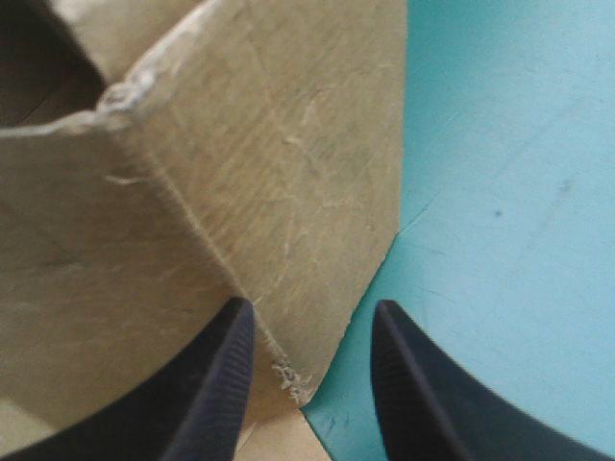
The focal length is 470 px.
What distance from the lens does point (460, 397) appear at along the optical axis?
77mm

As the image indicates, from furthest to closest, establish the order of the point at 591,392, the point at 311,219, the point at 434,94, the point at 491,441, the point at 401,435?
1. the point at 434,94
2. the point at 591,392
3. the point at 311,219
4. the point at 401,435
5. the point at 491,441

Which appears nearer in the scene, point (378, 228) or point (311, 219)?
point (311, 219)

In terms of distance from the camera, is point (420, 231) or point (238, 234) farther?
point (420, 231)

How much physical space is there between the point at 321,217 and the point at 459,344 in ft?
0.380

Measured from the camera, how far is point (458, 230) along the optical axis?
0.250 meters

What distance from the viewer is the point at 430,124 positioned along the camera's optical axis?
0.280 meters

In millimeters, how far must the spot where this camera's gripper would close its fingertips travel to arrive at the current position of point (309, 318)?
59

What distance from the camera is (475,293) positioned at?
0.234m

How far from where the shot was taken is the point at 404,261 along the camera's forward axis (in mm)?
248

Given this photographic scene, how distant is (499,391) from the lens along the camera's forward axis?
0.214m

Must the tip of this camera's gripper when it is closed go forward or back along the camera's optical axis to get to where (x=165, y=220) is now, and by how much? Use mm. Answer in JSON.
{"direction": "back", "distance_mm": 26}

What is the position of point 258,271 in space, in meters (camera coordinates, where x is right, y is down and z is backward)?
(-0.013, 0.017, -0.130)

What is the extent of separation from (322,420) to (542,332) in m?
0.110

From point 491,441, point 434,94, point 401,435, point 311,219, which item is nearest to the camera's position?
point 491,441

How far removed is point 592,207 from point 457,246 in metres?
0.068

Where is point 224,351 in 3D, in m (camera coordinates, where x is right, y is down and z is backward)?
(-0.016, 0.027, -0.091)

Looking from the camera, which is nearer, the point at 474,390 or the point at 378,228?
the point at 474,390

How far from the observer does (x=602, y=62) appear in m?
0.273

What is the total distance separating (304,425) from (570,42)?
0.856 ft

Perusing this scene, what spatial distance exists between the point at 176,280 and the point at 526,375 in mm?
173

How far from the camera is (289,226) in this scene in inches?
5.39

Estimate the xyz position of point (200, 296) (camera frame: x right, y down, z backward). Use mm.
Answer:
(-28, 23, -123)

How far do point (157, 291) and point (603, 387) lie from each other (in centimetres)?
19.5

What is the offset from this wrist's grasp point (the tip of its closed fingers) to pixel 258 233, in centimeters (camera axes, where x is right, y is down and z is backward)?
(-1.4, -2.5, -0.1)

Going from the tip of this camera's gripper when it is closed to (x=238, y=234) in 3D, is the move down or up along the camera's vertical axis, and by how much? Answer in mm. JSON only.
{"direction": "up", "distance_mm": 26}

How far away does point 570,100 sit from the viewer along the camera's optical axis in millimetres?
268
